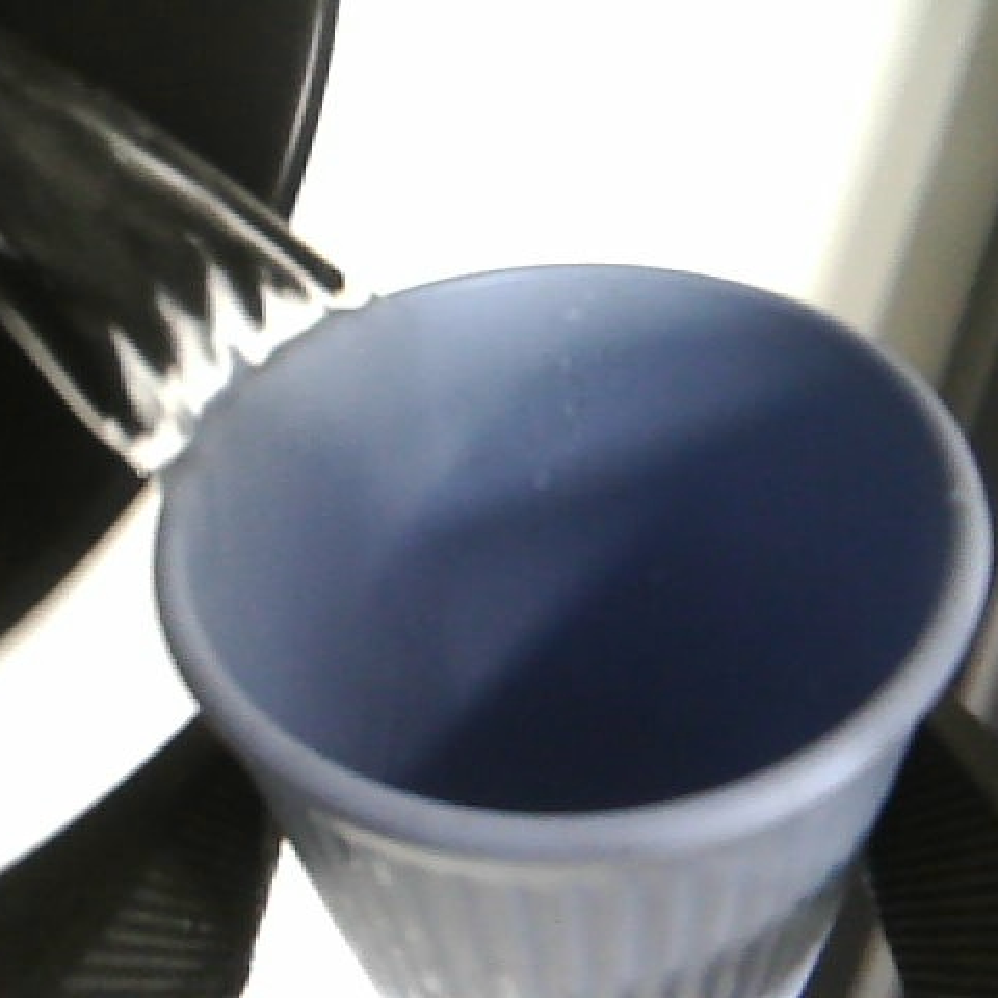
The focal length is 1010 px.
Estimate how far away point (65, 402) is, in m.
0.154
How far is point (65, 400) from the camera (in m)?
0.152
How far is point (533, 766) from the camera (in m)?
0.157
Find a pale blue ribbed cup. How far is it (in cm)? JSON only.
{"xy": [574, 576], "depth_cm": 14.7}
